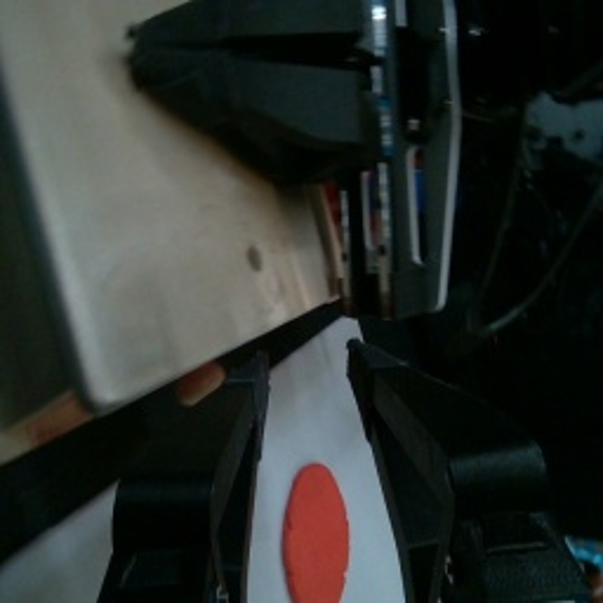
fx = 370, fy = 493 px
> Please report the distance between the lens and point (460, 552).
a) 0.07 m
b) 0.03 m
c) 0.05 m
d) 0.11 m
a
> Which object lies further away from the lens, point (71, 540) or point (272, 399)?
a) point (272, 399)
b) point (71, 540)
a
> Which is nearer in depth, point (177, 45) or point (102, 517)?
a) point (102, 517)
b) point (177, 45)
b
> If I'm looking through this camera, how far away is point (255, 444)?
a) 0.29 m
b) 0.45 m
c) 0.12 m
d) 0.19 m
c
